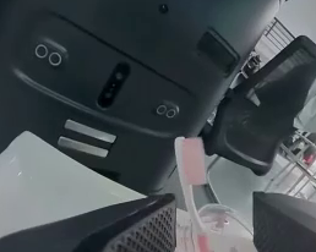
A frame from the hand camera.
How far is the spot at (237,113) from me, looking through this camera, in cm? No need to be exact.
I'd estimate 68 cm.

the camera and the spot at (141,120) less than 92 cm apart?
Yes.

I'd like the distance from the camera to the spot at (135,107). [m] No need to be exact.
The spot at (135,107) sits about 0.36 m away.

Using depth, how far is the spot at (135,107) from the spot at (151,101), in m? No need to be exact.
They're about 0.03 m apart.

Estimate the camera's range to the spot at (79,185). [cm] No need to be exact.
Estimated at 18 cm.

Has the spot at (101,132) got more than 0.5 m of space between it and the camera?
No.

